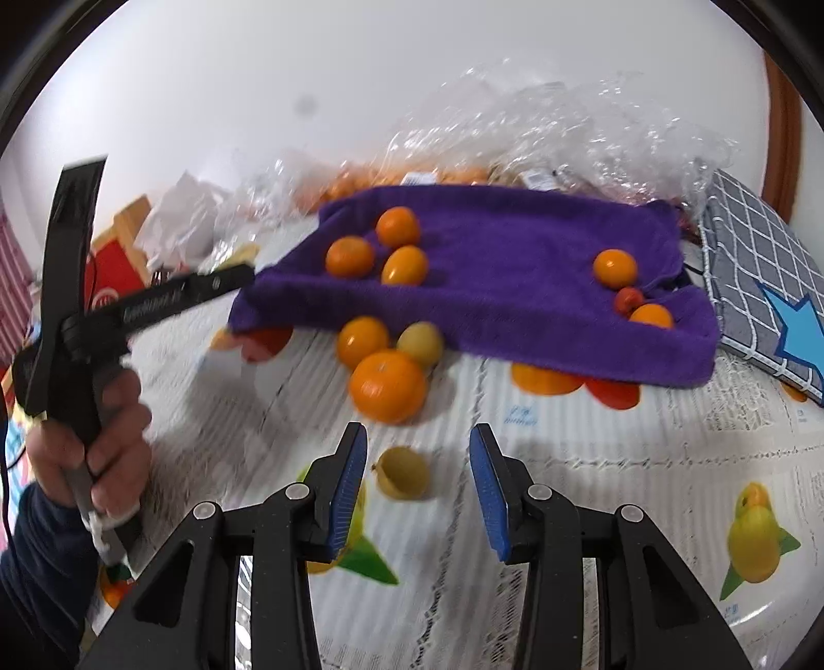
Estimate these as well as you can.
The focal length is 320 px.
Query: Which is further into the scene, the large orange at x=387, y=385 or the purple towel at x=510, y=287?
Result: The purple towel.
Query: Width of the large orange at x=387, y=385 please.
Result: 0.038 m.
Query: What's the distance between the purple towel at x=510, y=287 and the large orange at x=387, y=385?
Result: 0.130 m.
